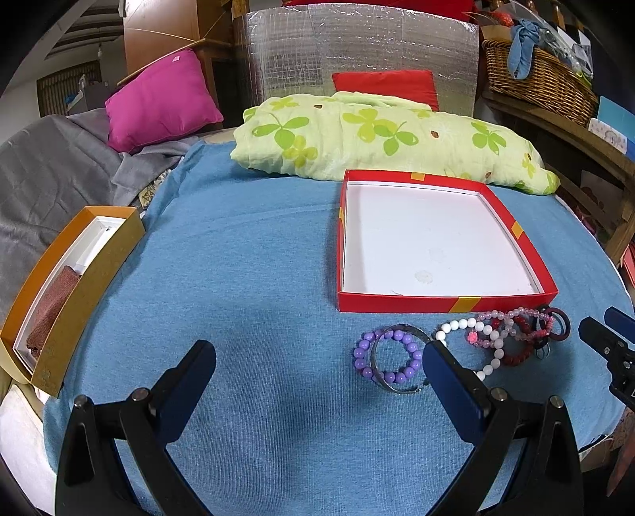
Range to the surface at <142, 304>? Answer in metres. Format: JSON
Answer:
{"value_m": 0.256}
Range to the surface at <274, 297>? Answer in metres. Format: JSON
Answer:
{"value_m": 0.250}
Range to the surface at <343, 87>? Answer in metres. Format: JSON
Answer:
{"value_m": 0.751}
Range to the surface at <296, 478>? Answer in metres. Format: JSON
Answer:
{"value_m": 0.133}
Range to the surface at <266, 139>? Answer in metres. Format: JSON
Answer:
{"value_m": 0.405}
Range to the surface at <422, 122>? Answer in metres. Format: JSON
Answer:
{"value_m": 0.403}
